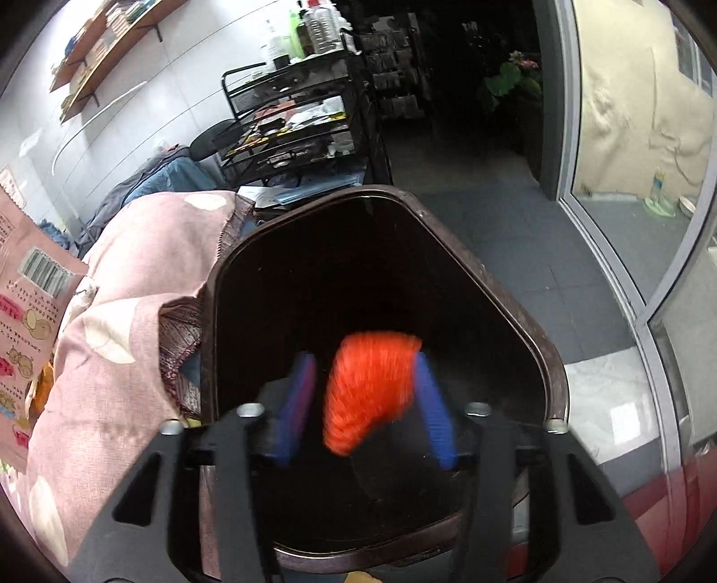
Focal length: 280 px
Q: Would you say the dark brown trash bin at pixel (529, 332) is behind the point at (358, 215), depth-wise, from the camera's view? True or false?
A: false
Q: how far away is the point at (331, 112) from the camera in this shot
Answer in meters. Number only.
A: 0.500
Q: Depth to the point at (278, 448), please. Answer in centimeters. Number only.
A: 6.5
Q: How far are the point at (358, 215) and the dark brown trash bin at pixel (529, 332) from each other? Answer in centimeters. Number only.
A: 21.5
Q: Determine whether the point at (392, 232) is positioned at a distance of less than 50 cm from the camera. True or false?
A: true
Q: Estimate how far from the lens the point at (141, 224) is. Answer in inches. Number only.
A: 10.2
